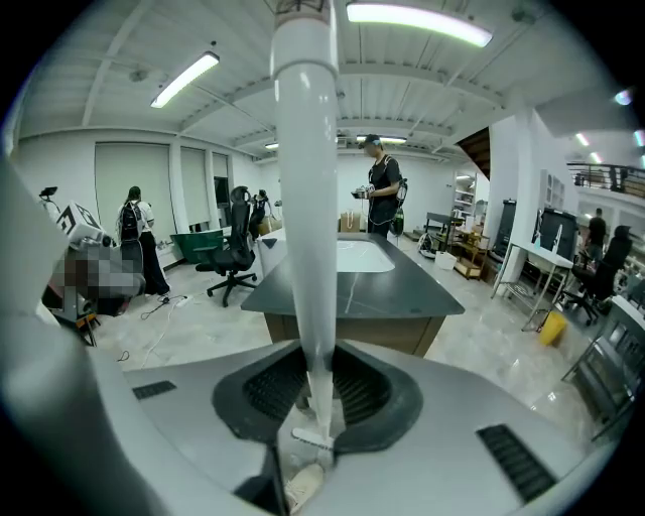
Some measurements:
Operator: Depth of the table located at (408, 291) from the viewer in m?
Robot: Around 0.33 m.
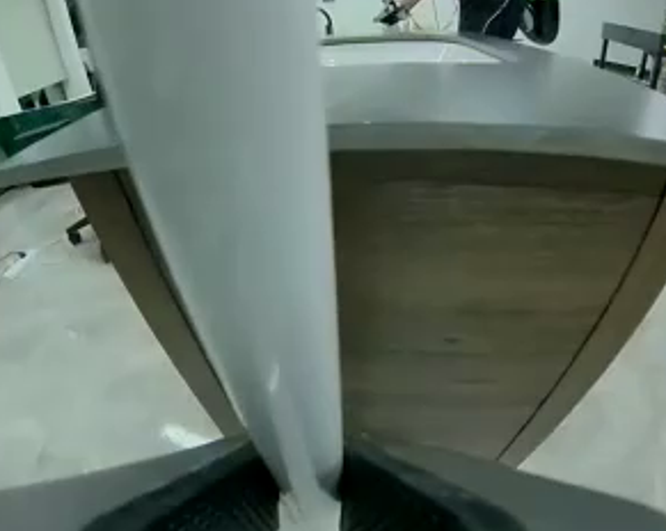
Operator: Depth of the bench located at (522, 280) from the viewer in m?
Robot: Around 0.22 m.
